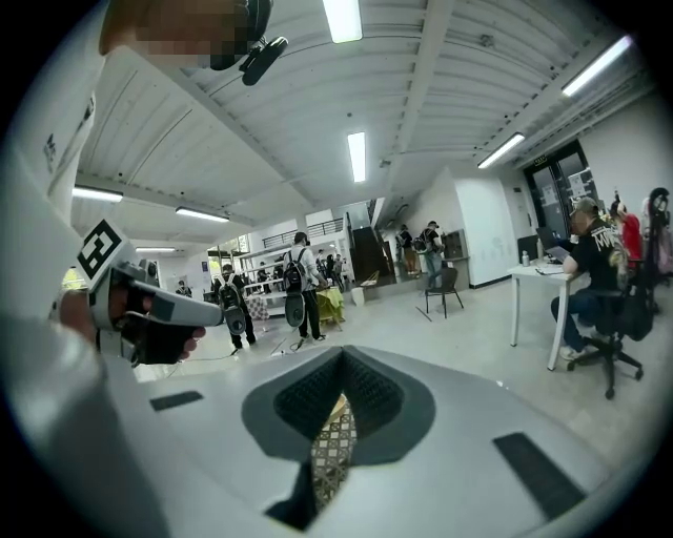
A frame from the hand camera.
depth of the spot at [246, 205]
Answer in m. 3.251m
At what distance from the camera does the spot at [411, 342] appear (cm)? 173.7cm
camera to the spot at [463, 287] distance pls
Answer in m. 2.961m
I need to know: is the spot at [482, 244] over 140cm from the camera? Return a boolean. true
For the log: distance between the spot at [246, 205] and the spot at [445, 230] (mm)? 4828mm
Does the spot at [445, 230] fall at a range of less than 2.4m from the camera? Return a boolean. false
